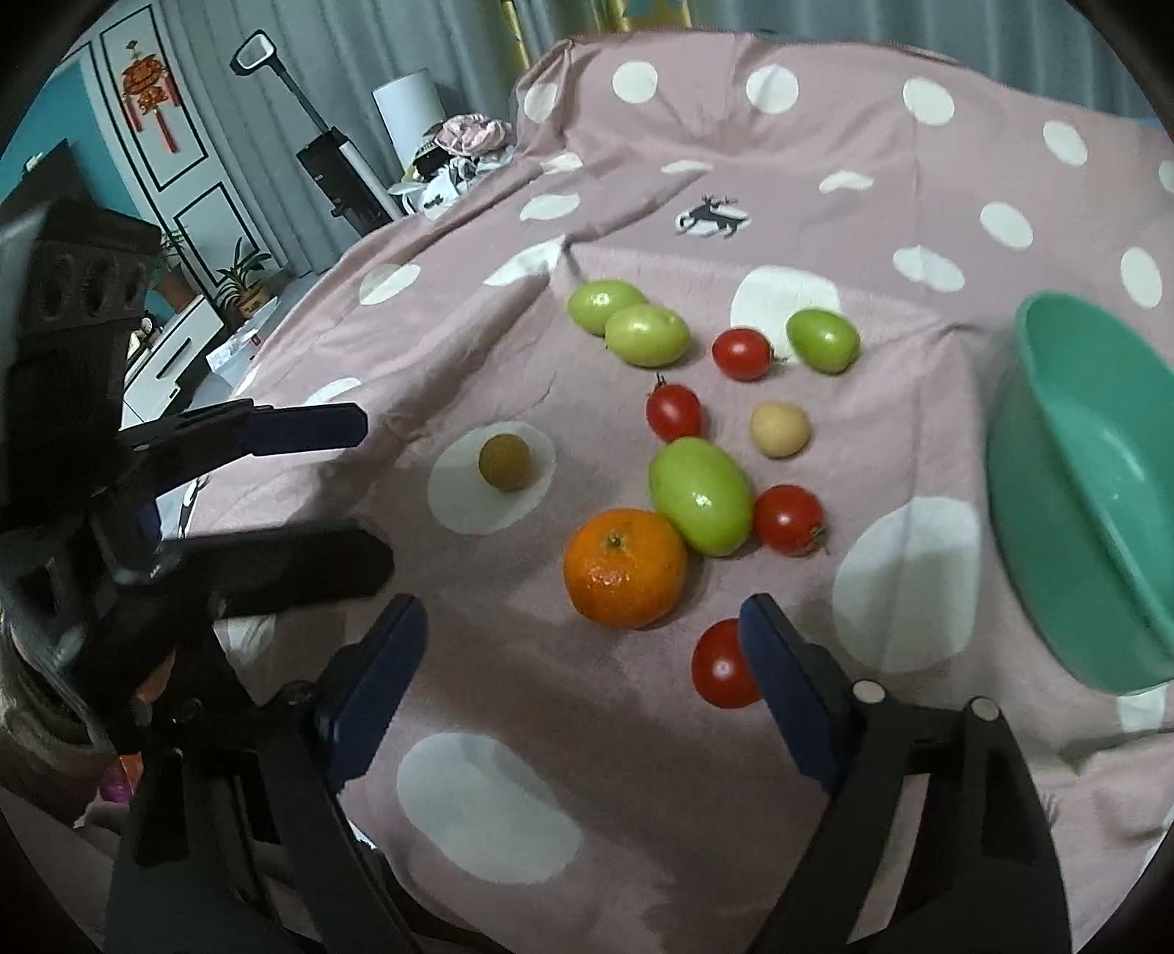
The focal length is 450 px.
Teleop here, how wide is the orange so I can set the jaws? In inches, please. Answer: 1.7in
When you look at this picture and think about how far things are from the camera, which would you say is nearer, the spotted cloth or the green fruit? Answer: The green fruit
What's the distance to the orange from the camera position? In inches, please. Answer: 5.6in
